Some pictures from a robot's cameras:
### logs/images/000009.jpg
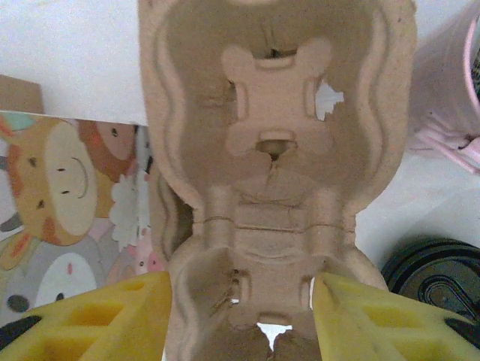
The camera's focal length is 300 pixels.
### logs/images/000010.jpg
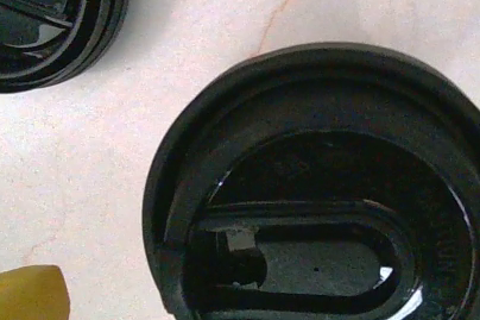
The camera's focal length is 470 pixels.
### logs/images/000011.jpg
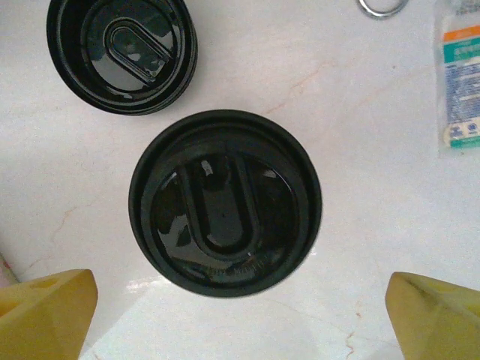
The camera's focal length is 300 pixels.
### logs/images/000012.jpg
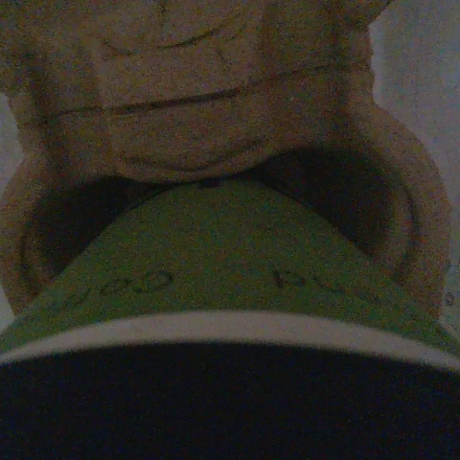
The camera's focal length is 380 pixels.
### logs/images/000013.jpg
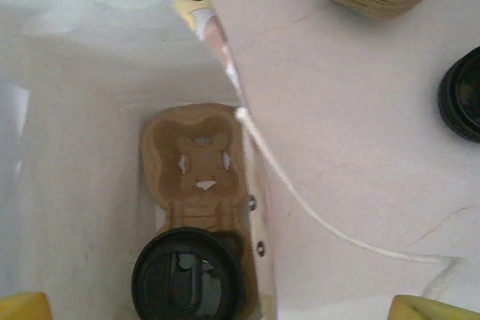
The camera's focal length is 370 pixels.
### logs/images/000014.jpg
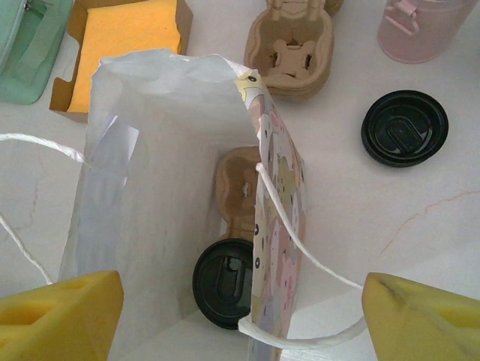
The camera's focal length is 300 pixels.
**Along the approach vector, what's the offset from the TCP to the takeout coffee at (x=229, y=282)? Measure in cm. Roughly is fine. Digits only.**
15

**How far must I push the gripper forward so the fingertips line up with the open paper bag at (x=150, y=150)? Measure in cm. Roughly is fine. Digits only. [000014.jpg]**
17

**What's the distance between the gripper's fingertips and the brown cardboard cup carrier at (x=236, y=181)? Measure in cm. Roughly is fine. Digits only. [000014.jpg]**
32

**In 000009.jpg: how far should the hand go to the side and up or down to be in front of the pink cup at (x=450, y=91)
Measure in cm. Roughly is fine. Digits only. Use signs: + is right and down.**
9, -5

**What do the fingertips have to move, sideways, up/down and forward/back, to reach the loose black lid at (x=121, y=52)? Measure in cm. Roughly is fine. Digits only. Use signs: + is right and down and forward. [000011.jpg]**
-8, -6, 14

